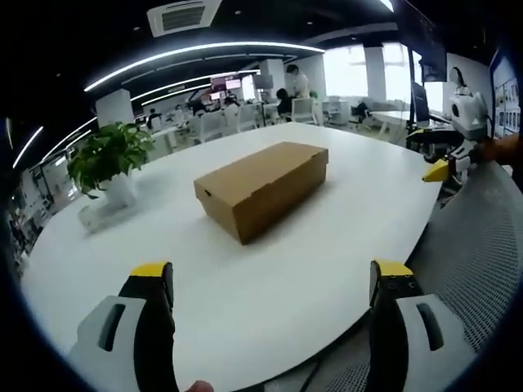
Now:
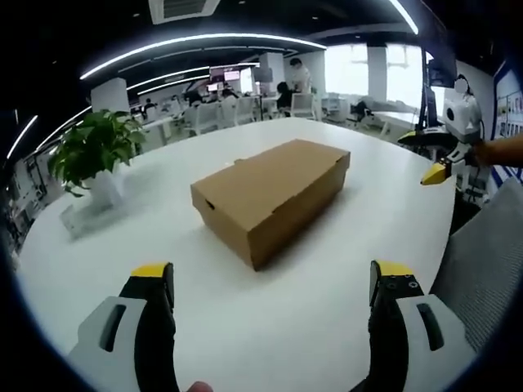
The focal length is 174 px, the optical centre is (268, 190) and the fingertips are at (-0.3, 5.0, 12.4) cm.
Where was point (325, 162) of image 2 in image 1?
[302, 158]
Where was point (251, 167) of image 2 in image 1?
[242, 165]
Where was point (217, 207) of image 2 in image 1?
[213, 193]
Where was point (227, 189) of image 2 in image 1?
[221, 180]
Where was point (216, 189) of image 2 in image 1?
[213, 181]
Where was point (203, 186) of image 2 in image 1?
[203, 180]
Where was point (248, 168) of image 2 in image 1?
[239, 167]
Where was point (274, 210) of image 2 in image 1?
[253, 192]
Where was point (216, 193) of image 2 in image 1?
[212, 184]
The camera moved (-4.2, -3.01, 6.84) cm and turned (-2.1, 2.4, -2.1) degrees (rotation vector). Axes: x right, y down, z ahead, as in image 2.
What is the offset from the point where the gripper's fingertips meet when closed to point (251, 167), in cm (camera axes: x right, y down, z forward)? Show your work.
Match in image 1: (242, 165)
Lens distortion: small
Corrected for the turn = (242, 165) rotated by (2.1, -2.4, 2.1) degrees = (235, 157)
Shift in x = 235 - 251 = -16 px
Pixels from centre = 235 - 268 = -33 px
Depth = (focal length × move right - pixels from centre × move ahead) / shift = (174 × (-4.2) - (-33) × 6.84) / (-16) = (-730.8 - (-225.72)) / (-16) = -505.08 / (-16) = 31.6 cm
Right of the camera = (x - centre x) × depth / focal length = (251 - 268) × 31.6 / 174 = -3.1 cm
Down from the camera = (y - centre y) × depth / focal length = (167 - 190) × 31.6 / 174 = -4.2 cm
From the fingertips = (right, down, depth) - fingertips = (-3.1, -4.2, 31.6) - (-0.3, 5.0, 12.4) = (-2.8, -9.2, 19.2) cm
Is that point where the fingertips would close? no
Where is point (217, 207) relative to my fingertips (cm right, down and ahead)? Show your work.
Match in image 1: (213, 193)
Lens distortion: small
Corrected for the turn = (213, 193) rotated by (2.1, -2.4, 2.1) degrees = (205, 184)
Shift in y = 184 - 207 = -23 px
Pixels from centre = 184 - 190 = -6 px
Depth = (focal length × move down - pixels from centre × move ahead) / shift = (174 × (-3.01) - (-6) × 6.84) / (-23) = (-523.74 - (-41.04)) / (-23) = -482.7 / (-23) = 21.0 cm
Right of the camera ≈ -6.3 cm
Down from the camera ≈ 2.1 cm
From the fingertips = (right, down, depth) - fingertips = (-6.3, 2.1, 21.0) - (-0.3, 5.0, 12.4) = (-6.0, -2.9, 8.6) cm
Is that point where the fingertips would close? no
